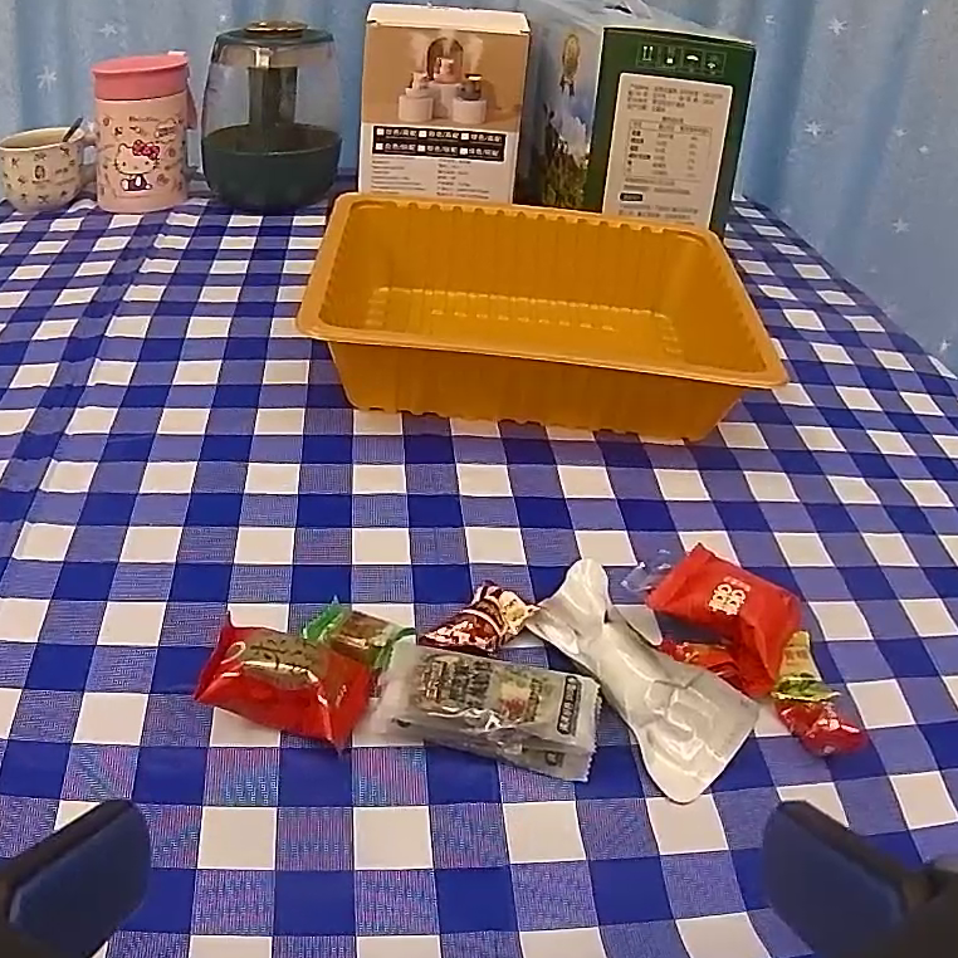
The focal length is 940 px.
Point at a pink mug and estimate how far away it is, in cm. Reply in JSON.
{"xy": [141, 132], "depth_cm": 73.0}
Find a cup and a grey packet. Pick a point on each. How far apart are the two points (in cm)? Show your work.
Cup: at (38, 170), depth ≈ 73.8 cm
Grey packet: at (490, 710), depth ≈ 35.6 cm
Gap in the image plane ≈ 57.9 cm
Depth gap = 73.8 - 35.6 = 38.2 cm
Total distance = sqrt(gap in the image plane^2 + depth gap^2) = sqrt(57.9^2 + 38.2^2) = 69.4 cm
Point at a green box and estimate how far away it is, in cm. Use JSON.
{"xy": [660, 116], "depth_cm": 64.3}
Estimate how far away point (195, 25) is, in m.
0.932
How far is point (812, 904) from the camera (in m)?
0.113
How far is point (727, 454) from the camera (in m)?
0.542
